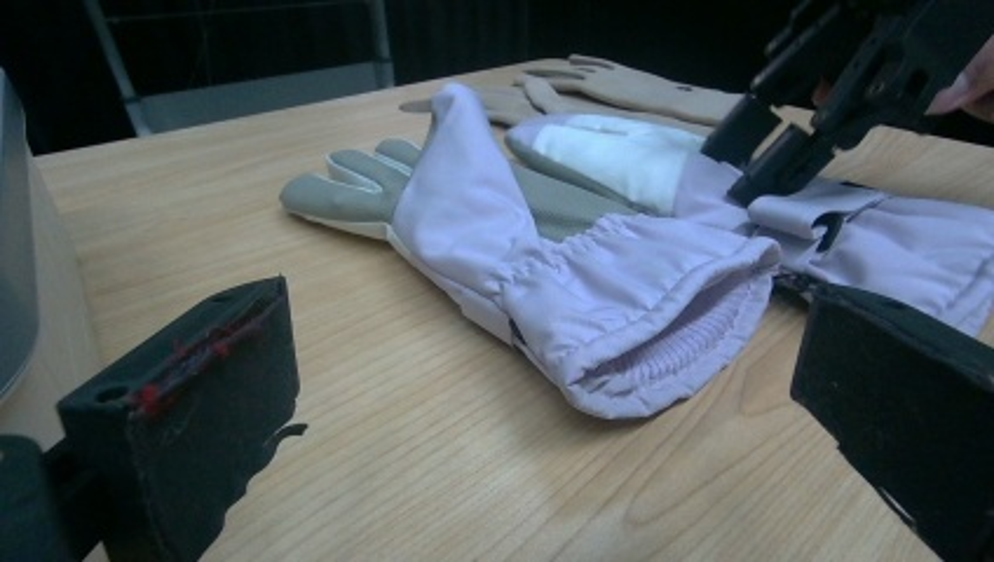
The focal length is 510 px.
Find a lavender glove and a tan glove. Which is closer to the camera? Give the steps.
Lavender glove: pixel (627, 305), depth: about 16.8 cm
Tan glove: pixel (622, 87), depth: about 47.6 cm
Comparison: 16.8 < 47.6
Closer to the camera: lavender glove
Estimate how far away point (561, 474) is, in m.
0.150
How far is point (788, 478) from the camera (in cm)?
14.7
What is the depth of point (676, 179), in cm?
24.8
